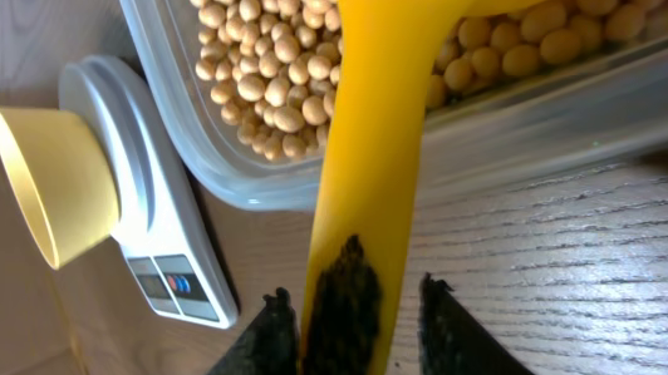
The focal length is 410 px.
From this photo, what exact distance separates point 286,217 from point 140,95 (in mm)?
139

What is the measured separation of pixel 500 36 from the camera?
0.249 ft

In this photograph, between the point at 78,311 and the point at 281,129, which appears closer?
the point at 281,129

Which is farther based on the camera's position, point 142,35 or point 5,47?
point 5,47

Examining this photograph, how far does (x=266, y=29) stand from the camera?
0.115m

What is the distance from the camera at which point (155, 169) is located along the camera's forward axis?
0.274 meters

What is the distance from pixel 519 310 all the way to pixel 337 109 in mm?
111

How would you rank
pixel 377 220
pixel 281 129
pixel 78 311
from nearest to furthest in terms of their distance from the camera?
pixel 377 220, pixel 281 129, pixel 78 311

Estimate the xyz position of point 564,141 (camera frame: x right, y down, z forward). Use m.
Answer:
(0.032, -0.006, 0.055)

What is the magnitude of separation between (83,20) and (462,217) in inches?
14.44

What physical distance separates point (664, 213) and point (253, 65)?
0.389ft

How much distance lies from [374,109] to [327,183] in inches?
0.62

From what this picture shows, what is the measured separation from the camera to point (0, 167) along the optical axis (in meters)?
0.904

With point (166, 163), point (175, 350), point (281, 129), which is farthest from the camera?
point (175, 350)

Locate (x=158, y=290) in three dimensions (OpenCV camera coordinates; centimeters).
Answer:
(-15.1, 8.8, 35.5)

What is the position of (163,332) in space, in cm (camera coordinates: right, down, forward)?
(-18.2, 15.6, 44.2)

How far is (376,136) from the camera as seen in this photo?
0.069 m

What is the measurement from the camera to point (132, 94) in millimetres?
271

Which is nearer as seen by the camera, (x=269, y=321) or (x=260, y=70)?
(x=269, y=321)

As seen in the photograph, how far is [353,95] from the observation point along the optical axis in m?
0.070

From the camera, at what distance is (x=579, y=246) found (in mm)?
122

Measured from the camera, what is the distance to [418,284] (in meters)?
0.171

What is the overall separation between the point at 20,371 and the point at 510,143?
1178 mm
